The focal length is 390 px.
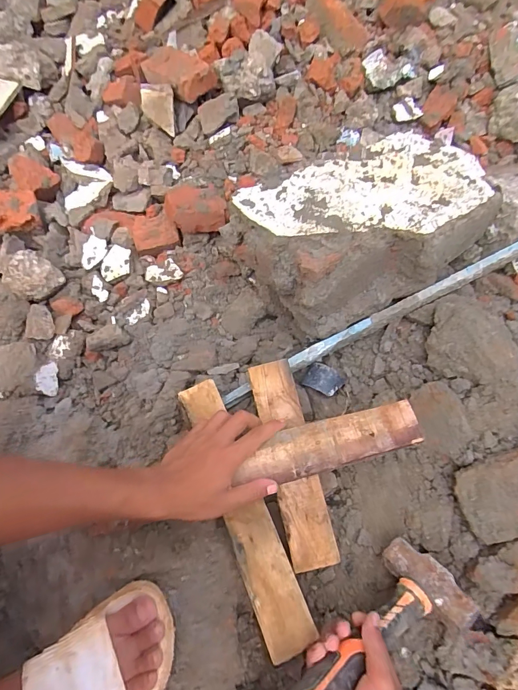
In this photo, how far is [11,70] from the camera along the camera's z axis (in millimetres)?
844

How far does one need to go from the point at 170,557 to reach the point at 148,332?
1.099 ft

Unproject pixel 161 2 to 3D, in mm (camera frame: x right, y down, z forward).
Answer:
(-218, -764, 859)

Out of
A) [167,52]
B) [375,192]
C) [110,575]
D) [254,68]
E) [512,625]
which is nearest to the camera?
[512,625]

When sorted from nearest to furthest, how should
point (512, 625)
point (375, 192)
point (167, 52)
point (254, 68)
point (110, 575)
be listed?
1. point (512, 625)
2. point (110, 575)
3. point (375, 192)
4. point (254, 68)
5. point (167, 52)

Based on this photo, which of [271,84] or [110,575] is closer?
[110,575]

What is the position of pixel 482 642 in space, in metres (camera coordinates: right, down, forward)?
(0.235, 0.313, 0.405)

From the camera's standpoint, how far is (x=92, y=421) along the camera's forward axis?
565 millimetres

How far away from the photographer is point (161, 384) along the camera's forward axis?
577mm

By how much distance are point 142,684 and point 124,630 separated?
5.1cm

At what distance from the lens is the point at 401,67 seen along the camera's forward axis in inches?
29.76

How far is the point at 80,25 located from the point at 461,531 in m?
1.23

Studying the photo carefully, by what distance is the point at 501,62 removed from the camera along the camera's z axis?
2.405ft

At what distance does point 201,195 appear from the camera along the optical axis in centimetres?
67.7

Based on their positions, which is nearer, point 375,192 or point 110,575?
point 110,575

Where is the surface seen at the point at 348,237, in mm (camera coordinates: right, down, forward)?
(122, -147, 526)

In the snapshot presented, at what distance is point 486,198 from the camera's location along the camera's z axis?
1.773 ft

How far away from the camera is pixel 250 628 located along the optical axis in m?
0.45

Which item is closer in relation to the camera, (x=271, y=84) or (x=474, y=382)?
(x=474, y=382)

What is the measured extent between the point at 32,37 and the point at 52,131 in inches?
11.18

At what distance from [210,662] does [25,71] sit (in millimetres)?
1137

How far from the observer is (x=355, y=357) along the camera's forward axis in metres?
0.62

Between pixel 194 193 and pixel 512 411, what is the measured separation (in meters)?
0.60
